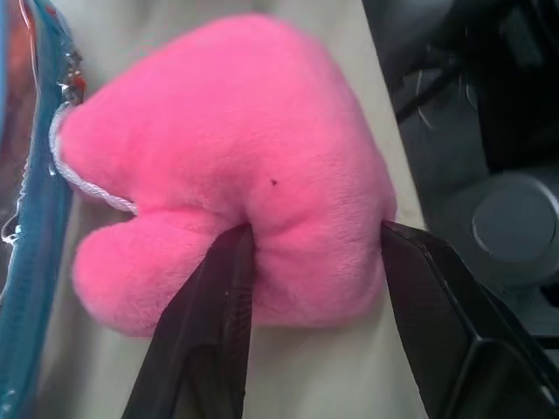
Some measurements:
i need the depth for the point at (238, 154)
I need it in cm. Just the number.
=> 8.1
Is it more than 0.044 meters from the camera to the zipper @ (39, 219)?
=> Yes.
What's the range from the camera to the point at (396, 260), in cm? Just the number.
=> 8.4
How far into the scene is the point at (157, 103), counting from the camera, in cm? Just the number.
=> 9.4
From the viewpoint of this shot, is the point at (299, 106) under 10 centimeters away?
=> Yes.
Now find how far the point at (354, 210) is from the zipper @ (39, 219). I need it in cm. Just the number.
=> 8.8
